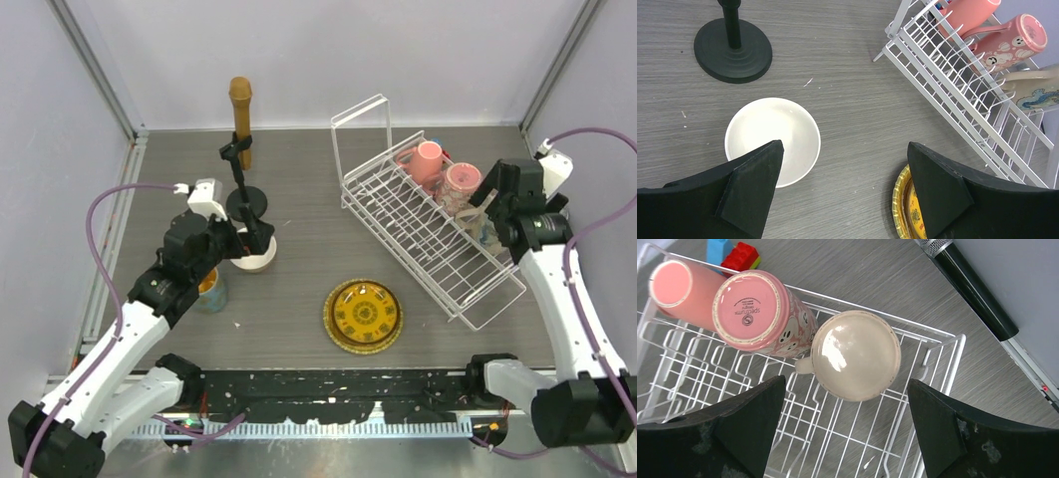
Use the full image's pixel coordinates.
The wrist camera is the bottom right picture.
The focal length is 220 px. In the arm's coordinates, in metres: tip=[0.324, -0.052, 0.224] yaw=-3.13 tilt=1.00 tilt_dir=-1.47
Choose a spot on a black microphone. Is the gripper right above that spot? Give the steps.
Black microphone: at (971, 289)
Where the gripper would land: (849, 383)
Offset right in the image ≈ 0.177 m
Offset up in the image ≈ 0.157 m
Image right, in the arm's axes = (cos(yaw), sin(yaw)) = (cos(-3.13), sin(-3.13)) = (-1.000, -0.012)
Image up, in the arm's axes = (-sin(yaw), cos(yaw)) = (0.012, -1.000)
Move = offset right × image right + offset up × image up = 0.177 × (-1.000, -0.012) + 0.157 × (0.012, -1.000) = (-0.175, -0.159) m
Target = tip + move = (0.324, -0.052) + (-0.175, -0.159) = (0.149, -0.211) m
Length of the move = √((-0.175)² + (-0.159)²) = 0.236 m
Lined up (within 0.02 m)? 0.236 ≥ 0.02, so no
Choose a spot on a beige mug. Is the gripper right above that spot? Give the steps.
Beige mug: at (856, 353)
Where the gripper would land: (849, 383)
Offset right in the image ≈ 0.006 m
Offset up in the image ≈ 0.023 m
Image right, in the arm's axes = (cos(yaw), sin(yaw)) = (cos(-3.13), sin(-3.13)) = (-1.000, -0.012)
Image up, in the arm's axes = (-sin(yaw), cos(yaw)) = (0.012, -1.000)
Move = offset right × image right + offset up × image up = 0.006 × (-1.000, -0.012) + 0.023 × (0.012, -1.000) = (-0.006, -0.023) m
Target = tip + move = (0.324, -0.052) + (-0.006, -0.023) = (0.318, -0.075) m
Length of the move = √((-0.006)² + (-0.023)²) = 0.024 m
Lined up (within 0.02 m)? 0.024 ≥ 0.02, so no
